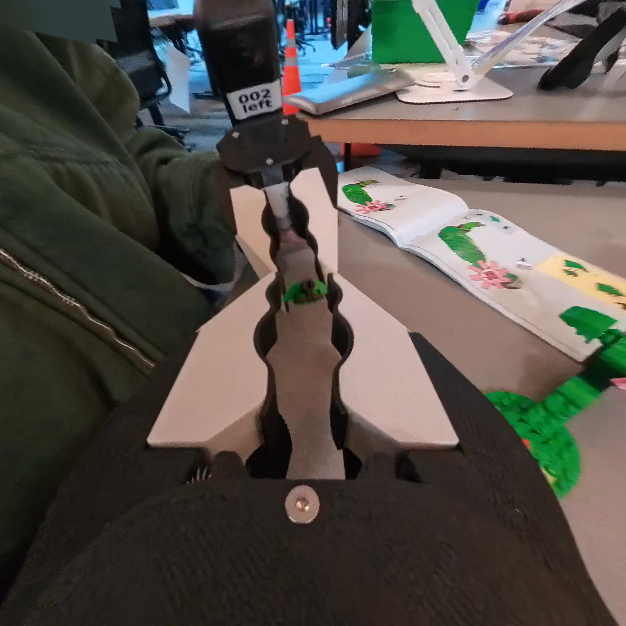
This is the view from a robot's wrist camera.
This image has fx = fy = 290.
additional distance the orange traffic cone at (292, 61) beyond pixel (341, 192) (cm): 200
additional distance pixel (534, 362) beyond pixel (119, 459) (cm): 18
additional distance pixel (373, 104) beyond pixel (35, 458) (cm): 30
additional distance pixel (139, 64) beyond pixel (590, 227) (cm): 161
